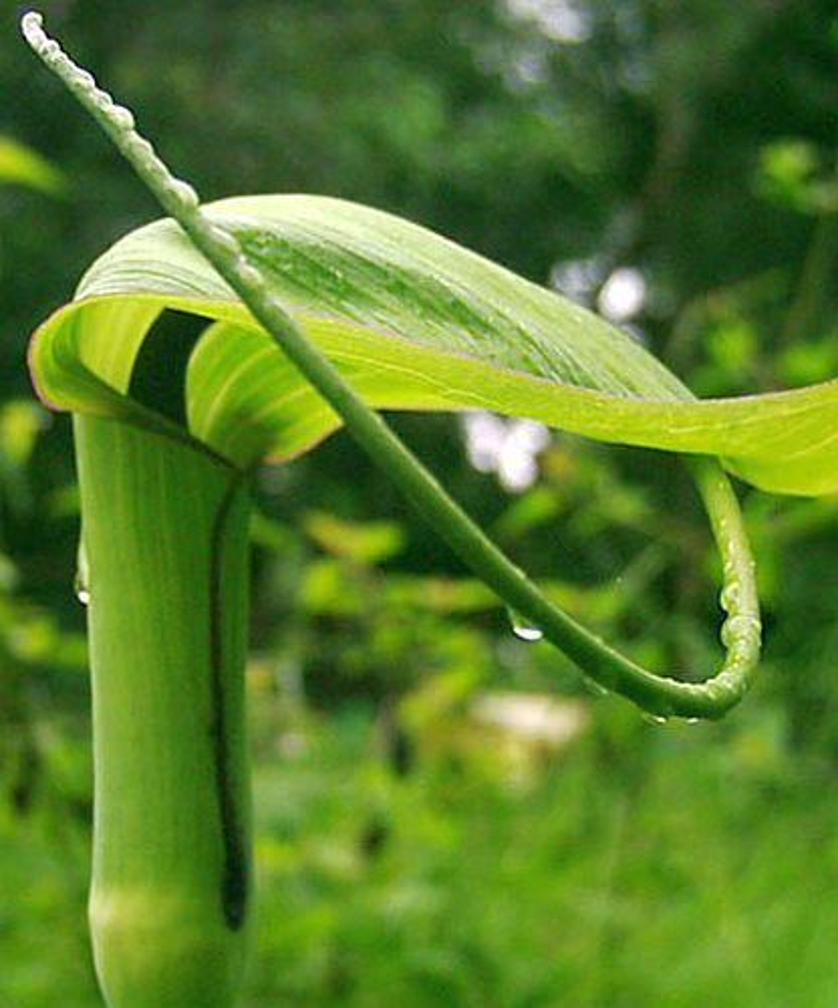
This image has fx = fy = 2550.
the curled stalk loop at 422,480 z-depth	264 millimetres
